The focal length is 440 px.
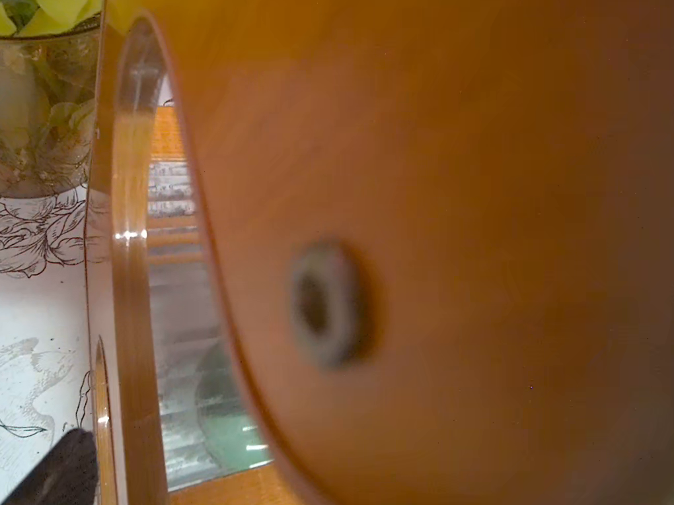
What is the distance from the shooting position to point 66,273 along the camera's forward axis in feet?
0.863

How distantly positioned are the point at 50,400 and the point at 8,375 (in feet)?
0.092

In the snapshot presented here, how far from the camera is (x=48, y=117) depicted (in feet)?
0.699

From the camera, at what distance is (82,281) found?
268 millimetres

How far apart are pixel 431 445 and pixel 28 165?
28.9cm

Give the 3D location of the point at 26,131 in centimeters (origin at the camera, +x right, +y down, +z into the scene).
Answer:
(-17.3, -6.3, 21.5)

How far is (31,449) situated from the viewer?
23.5cm

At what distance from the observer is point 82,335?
0.855 ft

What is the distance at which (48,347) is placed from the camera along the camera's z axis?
0.818ft

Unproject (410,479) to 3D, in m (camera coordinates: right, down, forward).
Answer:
(0.006, 0.019, 0.044)

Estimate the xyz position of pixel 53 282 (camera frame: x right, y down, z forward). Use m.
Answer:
(-0.182, 0.019, 0.258)

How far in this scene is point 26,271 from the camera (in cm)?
25.1

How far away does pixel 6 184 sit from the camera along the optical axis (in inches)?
9.70

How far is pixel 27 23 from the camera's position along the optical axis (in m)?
0.135
